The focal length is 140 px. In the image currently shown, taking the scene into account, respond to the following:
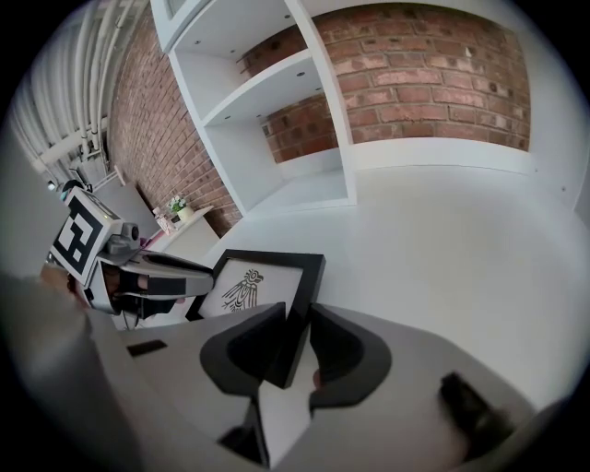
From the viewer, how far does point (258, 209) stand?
34.4 cm

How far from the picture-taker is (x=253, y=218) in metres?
0.34

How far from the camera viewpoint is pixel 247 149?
34.9cm

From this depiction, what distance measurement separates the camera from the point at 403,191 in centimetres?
22.6

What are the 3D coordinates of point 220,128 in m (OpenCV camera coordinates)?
(-0.185, -0.259, 0.264)

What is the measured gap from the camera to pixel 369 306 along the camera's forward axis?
0.351 feet

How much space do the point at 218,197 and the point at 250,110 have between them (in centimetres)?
70.5

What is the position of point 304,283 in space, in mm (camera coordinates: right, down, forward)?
(7, 44, 122)

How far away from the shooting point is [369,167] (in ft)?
1.24

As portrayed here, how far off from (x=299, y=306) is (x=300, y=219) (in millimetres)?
173

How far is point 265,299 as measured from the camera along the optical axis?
0.422ft

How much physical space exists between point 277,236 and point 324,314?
0.17 meters

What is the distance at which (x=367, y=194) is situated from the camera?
0.26m

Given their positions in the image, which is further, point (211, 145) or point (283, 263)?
point (211, 145)

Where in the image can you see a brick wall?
(433, 74)

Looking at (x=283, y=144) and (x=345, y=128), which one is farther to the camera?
(x=283, y=144)

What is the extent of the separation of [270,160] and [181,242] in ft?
2.32

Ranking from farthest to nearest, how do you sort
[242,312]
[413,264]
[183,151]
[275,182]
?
[183,151] → [275,182] → [413,264] → [242,312]
